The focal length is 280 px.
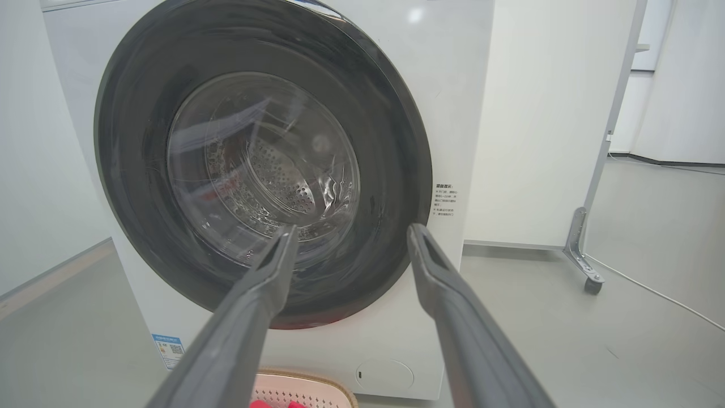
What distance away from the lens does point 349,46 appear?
0.31 metres

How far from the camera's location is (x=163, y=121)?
15.31 inches

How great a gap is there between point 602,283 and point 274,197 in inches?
40.62

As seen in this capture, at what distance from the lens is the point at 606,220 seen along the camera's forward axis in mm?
1441

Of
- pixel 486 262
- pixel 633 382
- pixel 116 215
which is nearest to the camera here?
pixel 116 215

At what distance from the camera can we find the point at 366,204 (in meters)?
0.41

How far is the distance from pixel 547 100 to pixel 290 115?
2.817ft

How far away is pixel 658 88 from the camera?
271.7cm

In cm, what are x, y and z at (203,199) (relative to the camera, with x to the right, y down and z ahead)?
(-26.0, -4.3, 45.1)

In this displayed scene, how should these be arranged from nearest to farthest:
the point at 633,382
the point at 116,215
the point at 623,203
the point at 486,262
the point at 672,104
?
the point at 116,215 < the point at 633,382 < the point at 486,262 < the point at 623,203 < the point at 672,104

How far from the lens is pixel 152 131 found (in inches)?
15.41

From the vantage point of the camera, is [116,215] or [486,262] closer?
[116,215]

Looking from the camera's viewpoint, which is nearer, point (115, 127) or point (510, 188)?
point (115, 127)

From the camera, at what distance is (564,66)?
820 millimetres

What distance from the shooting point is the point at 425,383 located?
529 mm

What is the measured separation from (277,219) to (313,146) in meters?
0.14

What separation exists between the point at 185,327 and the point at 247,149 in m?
0.36

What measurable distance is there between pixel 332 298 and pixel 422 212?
19.6 centimetres

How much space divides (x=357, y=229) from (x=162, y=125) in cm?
31.4

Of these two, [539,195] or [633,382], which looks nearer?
[633,382]

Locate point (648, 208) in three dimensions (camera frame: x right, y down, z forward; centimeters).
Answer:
(168.1, -10.0, 158.7)

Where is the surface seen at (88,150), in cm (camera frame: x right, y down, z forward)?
(-42.4, -11.6, 41.6)

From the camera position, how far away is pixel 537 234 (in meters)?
1.03
